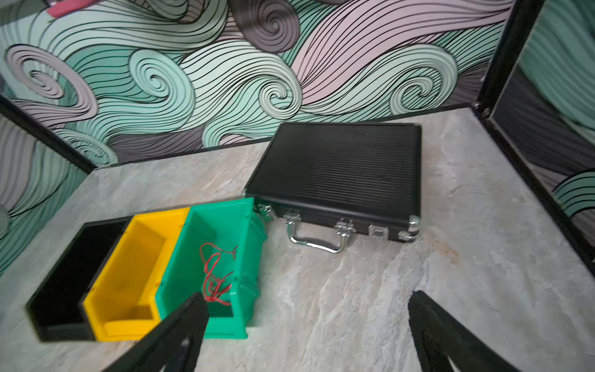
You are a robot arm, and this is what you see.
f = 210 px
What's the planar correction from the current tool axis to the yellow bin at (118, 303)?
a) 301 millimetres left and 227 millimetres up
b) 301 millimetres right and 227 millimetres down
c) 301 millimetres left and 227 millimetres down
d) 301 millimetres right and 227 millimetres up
c
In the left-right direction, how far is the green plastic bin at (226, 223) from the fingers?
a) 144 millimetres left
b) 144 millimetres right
a
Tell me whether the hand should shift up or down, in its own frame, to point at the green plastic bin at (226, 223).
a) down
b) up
a
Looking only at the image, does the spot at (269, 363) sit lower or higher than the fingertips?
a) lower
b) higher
a
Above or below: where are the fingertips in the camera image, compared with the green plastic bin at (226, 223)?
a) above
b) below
b
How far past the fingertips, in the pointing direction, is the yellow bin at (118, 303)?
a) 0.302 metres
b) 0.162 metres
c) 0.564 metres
b
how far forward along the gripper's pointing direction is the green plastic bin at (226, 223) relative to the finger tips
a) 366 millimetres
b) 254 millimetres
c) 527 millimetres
b
